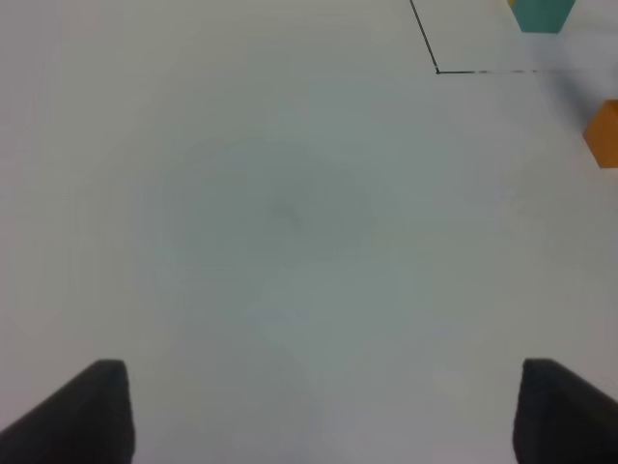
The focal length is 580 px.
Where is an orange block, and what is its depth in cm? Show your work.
Position in the image: (602, 132)
Edge pixels: (601, 108), (601, 167)
Size in pixels = 167 - 108 = 59 px
Real size: about 4.8 cm
Depth = focal length * real size / size in pixels = 580 * 4.8 / 59 = 47.2 cm
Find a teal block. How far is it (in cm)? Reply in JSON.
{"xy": [546, 16], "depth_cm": 57.0}
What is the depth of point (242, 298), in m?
0.388
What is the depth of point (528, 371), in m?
0.117
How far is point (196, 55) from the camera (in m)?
0.521
